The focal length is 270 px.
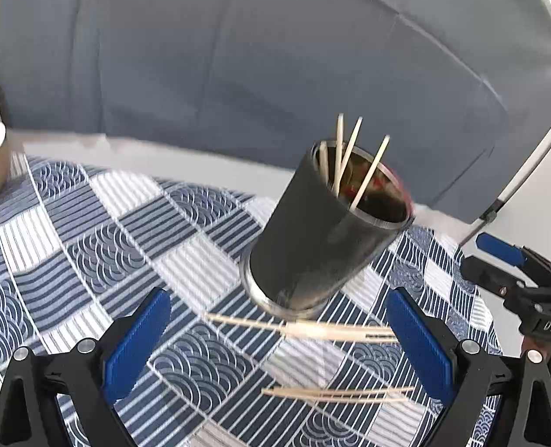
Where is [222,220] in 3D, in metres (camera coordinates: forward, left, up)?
(0.335, 0.068, 0.004)

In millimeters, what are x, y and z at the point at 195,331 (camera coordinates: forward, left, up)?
(234, 76, -104)

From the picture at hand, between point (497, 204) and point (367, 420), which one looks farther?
point (497, 204)

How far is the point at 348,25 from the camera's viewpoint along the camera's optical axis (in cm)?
25.9

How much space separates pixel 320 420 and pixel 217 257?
212mm

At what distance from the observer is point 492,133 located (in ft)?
1.326

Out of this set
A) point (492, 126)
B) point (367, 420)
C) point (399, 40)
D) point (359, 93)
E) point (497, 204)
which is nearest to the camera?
point (367, 420)

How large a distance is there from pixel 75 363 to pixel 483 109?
604 mm

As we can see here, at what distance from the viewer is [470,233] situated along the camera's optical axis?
2.328 ft

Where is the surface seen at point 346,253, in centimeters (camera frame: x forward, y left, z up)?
(20.2, -5.5, -2.3)

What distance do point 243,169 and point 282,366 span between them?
11.85 inches

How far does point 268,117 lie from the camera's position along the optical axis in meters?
0.362

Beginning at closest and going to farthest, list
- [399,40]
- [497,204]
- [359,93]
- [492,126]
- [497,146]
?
[399,40]
[359,93]
[492,126]
[497,146]
[497,204]

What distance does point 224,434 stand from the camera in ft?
0.583

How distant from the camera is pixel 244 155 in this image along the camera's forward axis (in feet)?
1.347

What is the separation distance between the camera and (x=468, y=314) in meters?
0.406

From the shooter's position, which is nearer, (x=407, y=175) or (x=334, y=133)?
(x=334, y=133)

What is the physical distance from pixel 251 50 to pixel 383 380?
43.7 cm

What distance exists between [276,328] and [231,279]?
0.236 feet

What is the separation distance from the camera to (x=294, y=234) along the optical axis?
8.63 inches

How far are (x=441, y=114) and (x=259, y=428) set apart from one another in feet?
1.685

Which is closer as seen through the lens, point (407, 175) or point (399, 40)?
point (399, 40)

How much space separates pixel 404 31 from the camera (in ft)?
0.857
